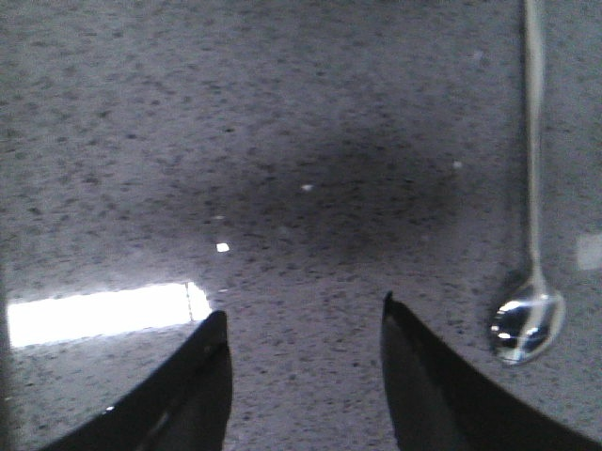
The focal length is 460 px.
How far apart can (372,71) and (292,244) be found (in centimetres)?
8.7

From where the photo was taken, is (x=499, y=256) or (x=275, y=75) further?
(x=499, y=256)

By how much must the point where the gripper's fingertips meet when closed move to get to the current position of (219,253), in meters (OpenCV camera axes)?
(-0.038, -0.015, 0.092)

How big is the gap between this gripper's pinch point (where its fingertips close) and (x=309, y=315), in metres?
0.102

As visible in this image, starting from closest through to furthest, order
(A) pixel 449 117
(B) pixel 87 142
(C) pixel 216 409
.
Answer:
(C) pixel 216 409 → (B) pixel 87 142 → (A) pixel 449 117

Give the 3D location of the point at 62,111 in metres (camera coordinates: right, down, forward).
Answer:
(-0.098, -0.043, 0.195)

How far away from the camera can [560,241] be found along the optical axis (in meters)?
0.232

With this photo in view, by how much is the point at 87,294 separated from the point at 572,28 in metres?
0.256

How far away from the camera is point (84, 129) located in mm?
197

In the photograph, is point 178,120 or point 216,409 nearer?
point 216,409

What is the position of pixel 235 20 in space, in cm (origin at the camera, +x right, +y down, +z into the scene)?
(-2.7, -8.4, 20.2)

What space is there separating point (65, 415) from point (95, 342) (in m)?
0.035

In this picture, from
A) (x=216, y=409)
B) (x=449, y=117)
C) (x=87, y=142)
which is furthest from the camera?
(x=449, y=117)

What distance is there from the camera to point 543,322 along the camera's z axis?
231 millimetres

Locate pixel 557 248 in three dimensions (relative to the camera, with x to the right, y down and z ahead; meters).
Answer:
(0.129, 0.017, 0.232)

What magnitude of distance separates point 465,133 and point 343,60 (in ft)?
0.221

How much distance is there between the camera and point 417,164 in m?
0.219

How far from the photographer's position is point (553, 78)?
0.738 feet

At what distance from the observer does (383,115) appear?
21.5cm

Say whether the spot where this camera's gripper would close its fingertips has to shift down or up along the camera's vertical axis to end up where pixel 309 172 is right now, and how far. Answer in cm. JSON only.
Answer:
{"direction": "up", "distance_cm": 5.1}

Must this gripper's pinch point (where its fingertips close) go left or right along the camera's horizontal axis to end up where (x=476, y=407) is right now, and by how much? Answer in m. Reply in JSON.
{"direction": "right", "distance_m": 0.024}

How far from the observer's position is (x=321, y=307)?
21.8cm

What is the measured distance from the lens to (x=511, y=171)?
22.5 centimetres

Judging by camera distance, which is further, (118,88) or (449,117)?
(449,117)

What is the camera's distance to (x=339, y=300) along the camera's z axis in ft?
0.717

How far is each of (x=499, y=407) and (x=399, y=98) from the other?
0.550 feet

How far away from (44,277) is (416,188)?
0.170 m
